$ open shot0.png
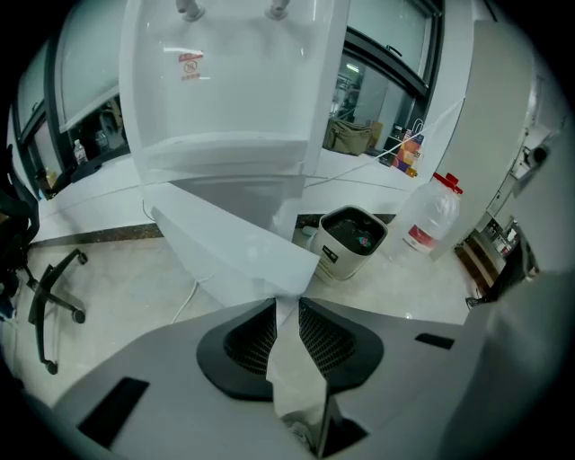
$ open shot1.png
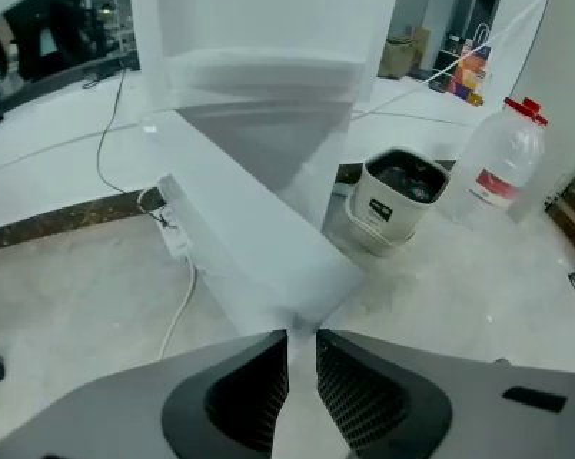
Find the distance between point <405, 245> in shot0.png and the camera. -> 539 millimetres
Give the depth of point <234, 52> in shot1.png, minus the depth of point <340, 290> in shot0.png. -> -290 millimetres
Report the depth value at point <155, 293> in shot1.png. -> 468 millimetres
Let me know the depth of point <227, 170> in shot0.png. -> 180 millimetres
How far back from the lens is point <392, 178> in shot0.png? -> 619 millimetres
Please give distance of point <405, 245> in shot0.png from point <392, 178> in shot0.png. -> 377 millimetres
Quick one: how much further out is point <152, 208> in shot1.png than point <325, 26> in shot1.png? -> 403 millimetres
